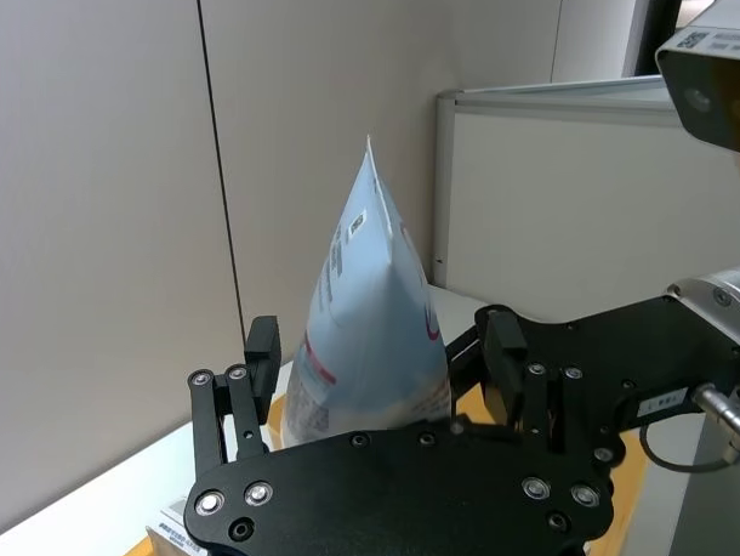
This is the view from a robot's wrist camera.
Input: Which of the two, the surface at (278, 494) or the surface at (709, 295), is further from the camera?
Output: From the camera's viewpoint, the farther of the surface at (278, 494) and the surface at (709, 295) is the surface at (709, 295).
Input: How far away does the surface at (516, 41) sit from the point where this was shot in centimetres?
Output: By my estimate, the surface at (516, 41) is 105 centimeters from the camera.
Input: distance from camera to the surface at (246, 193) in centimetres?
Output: Relative to the camera, the surface at (246, 193) sits at a depth of 60 centimeters.
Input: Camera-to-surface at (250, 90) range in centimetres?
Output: The surface at (250, 90) is at a depth of 55 centimeters.
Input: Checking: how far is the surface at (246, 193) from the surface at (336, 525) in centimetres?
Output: The surface at (336, 525) lies at a distance from the surface at (246, 193) of about 53 centimeters.
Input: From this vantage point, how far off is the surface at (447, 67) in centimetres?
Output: The camera's distance to the surface at (447, 67) comes out to 86 centimeters.
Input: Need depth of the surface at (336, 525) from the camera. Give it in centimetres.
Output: The z-distance from the camera to the surface at (336, 525) is 11 centimeters.
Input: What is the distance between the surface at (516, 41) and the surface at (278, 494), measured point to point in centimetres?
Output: The surface at (516, 41) and the surface at (278, 494) are 115 centimeters apart.
